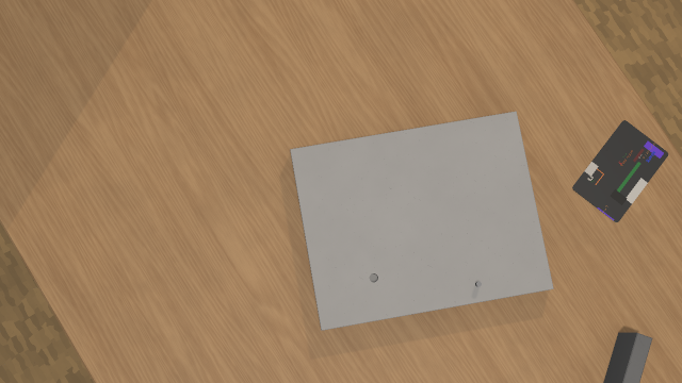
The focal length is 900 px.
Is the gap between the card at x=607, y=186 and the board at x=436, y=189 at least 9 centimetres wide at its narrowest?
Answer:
no
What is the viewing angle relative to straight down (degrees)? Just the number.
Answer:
9
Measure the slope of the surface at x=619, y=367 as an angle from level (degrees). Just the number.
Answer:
90
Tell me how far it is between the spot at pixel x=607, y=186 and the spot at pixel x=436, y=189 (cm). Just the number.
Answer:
17
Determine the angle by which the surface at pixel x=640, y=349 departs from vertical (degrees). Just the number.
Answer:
90
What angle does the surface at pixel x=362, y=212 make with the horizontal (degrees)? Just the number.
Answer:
0
